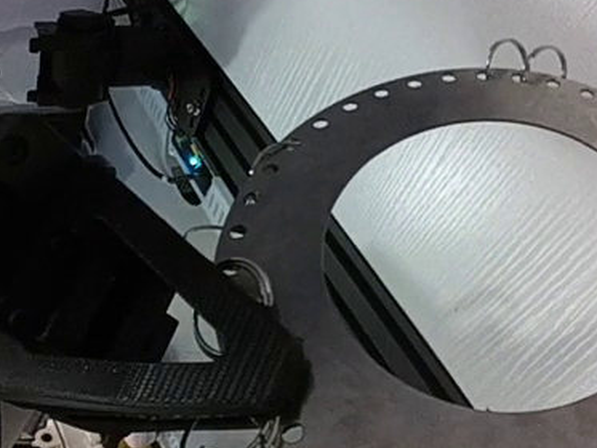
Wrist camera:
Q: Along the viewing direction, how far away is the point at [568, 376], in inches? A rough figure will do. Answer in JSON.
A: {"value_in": 10}
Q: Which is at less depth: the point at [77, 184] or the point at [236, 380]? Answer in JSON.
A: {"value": "point at [236, 380]"}
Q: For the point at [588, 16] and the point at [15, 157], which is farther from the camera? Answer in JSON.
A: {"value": "point at [588, 16]"}
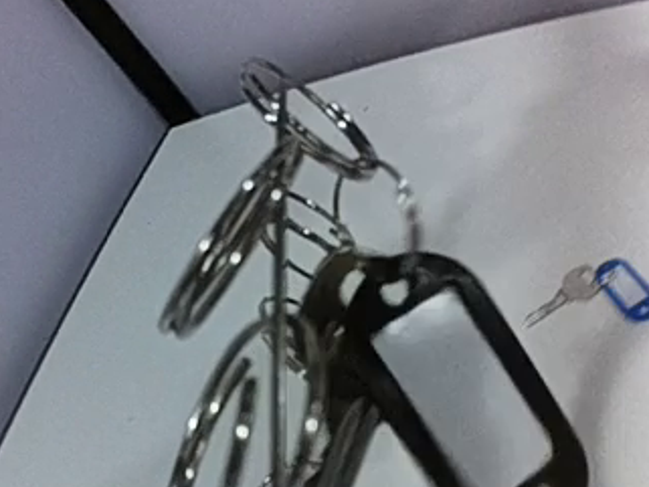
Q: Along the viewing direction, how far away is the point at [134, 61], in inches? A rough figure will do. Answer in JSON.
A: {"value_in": 32}
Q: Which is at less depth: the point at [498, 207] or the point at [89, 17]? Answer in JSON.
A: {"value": "point at [498, 207]"}
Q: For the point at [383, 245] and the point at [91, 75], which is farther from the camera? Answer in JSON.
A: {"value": "point at [91, 75]"}
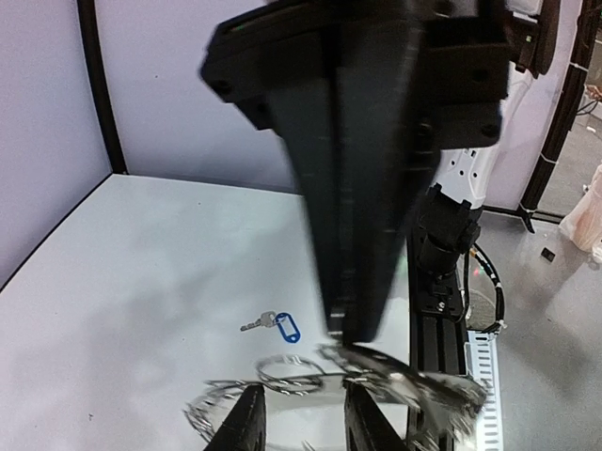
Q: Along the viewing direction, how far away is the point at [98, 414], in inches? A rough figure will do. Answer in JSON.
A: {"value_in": 12}
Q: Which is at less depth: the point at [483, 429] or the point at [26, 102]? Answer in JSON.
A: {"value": "point at [483, 429]"}
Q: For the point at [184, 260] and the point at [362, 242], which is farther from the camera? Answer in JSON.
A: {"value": "point at [184, 260]"}
